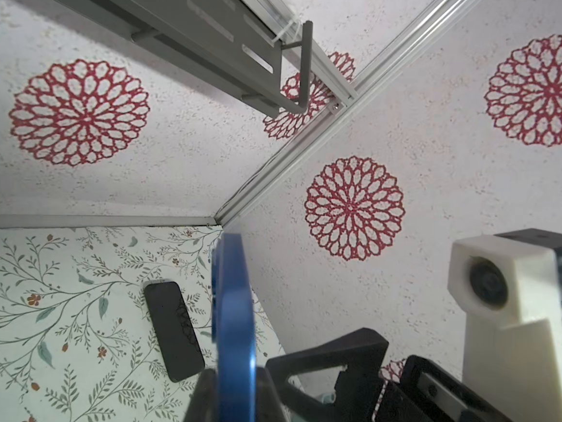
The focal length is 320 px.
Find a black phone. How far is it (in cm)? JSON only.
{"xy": [181, 353], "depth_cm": 49.4}
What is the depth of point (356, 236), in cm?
68.4
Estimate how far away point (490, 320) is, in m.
0.141
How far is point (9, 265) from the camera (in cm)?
40.6
